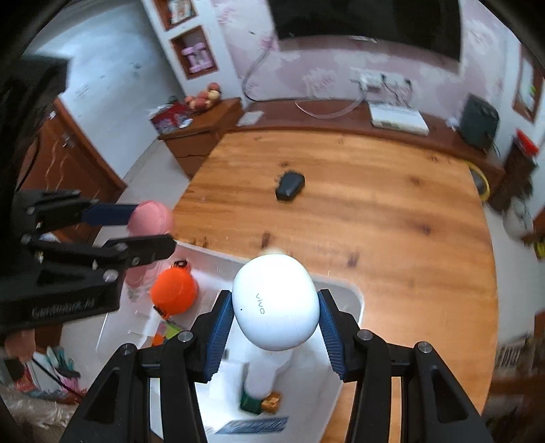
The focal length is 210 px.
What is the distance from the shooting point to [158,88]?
5.617 feet

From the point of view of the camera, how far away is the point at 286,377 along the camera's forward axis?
225 mm

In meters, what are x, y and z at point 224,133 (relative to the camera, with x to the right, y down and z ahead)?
(-0.303, -0.636, 1.106)

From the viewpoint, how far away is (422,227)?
286mm

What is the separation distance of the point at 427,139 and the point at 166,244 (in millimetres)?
1205

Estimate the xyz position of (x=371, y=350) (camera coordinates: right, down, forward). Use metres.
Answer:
(0.036, 0.041, 0.065)

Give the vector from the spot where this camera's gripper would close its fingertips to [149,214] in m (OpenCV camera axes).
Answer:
(-0.096, -0.056, 0.008)

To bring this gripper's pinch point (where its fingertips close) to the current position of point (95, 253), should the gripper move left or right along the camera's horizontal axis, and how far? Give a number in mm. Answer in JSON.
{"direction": "left", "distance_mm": 95}

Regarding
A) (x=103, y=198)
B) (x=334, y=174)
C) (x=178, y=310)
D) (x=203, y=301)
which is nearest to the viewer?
(x=178, y=310)

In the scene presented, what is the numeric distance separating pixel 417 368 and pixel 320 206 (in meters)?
0.31

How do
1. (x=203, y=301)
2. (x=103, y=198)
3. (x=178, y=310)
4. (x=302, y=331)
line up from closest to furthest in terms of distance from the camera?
(x=302, y=331) → (x=178, y=310) → (x=203, y=301) → (x=103, y=198)

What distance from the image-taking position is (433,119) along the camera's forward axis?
2.844 ft

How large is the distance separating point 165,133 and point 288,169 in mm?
1135

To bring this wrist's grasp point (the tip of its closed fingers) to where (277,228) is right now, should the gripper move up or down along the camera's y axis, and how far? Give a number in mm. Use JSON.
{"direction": "up", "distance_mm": 56}

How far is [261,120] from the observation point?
1098mm

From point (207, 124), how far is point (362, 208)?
1056mm

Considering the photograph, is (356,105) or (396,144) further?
(356,105)

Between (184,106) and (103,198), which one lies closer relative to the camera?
(184,106)

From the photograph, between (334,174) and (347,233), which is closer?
(347,233)

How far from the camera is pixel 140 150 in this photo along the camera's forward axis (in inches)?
74.46

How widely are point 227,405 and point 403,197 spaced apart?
1.420 feet

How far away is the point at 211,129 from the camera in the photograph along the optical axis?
101.2 centimetres

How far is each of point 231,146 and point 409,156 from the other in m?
0.43

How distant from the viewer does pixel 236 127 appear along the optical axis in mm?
1120

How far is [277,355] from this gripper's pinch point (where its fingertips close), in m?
0.13

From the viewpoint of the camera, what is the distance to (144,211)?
0.455 feet

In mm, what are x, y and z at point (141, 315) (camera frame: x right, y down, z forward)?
(-222, 123, 283)
